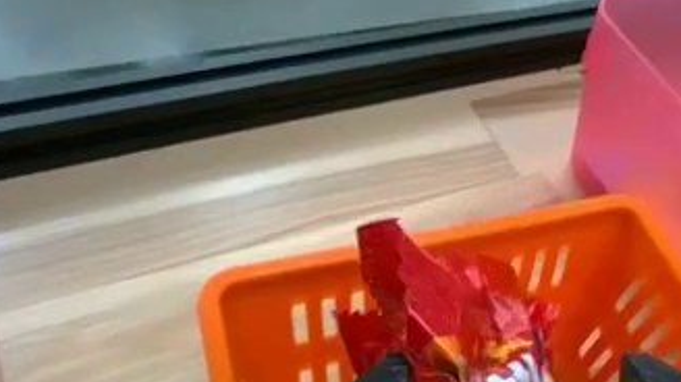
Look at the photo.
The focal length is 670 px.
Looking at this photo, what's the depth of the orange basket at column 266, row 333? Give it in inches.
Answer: roughly 6.2 inches
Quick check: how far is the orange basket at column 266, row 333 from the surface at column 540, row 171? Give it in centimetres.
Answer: roughly 14.0 centimetres
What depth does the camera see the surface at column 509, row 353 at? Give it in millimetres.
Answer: roughly 155 millimetres
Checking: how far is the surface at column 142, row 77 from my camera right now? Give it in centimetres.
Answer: roughly 25.1 centimetres
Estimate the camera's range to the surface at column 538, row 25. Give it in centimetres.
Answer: roughly 29.0 centimetres
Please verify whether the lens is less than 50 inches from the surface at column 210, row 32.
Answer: no
